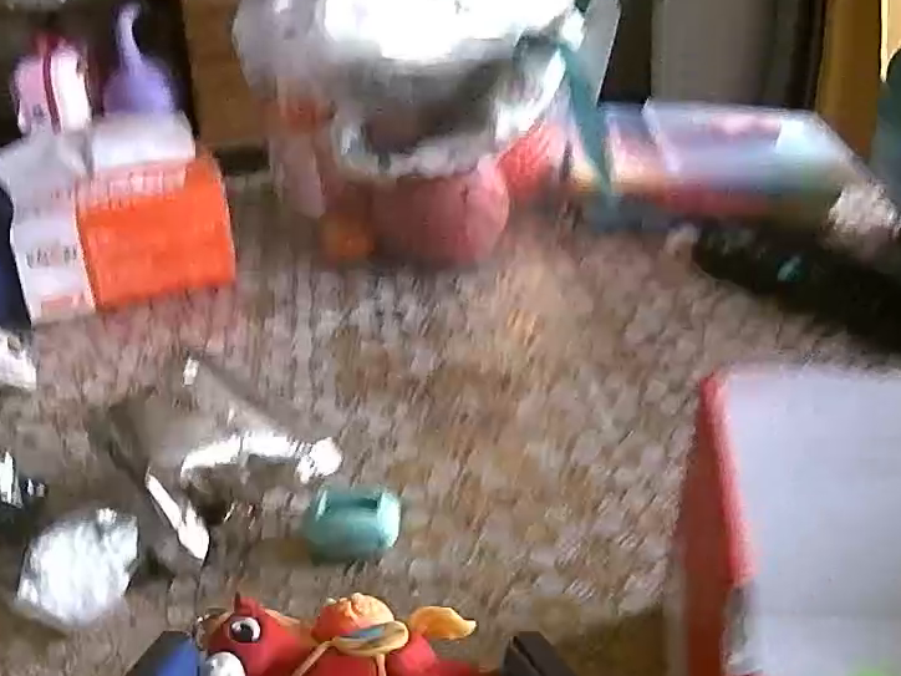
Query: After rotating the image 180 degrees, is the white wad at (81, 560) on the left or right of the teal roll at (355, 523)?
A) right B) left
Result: A
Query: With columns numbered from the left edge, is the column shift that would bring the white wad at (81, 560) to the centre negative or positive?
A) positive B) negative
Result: A
